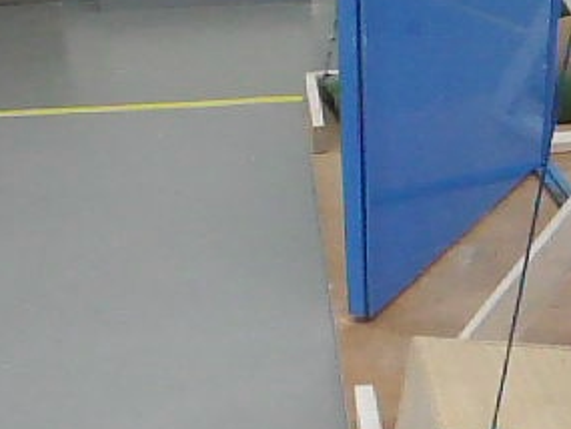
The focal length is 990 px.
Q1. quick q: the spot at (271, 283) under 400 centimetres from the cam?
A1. yes

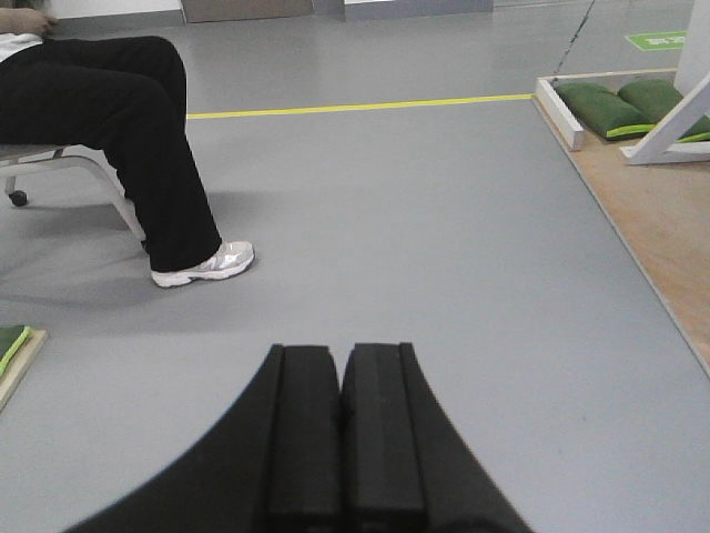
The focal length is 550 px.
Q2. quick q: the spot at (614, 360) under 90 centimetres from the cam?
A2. no

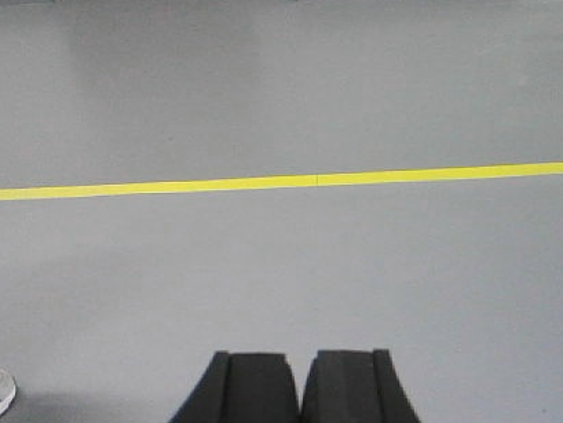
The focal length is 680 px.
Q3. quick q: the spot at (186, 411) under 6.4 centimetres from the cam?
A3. no

